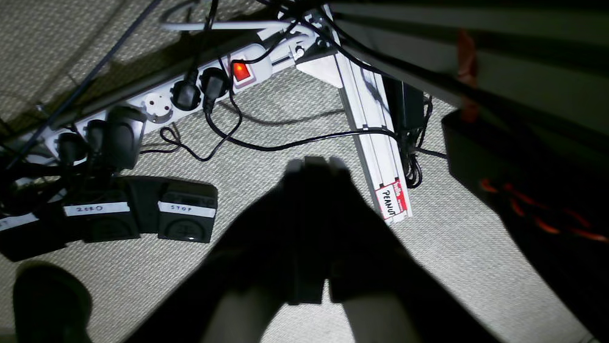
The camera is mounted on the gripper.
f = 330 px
The camera's distance to the spot at pixel (232,183) comes out to 23.7 in.
The camera's distance to the aluminium frame leg at (378,159) comes out to 22.9 in.
The camera's distance to the spot at pixel (271,59) comes out to 17.6 in.
The camera's distance to the spot at pixel (72,32) comes out to 18.2 in.
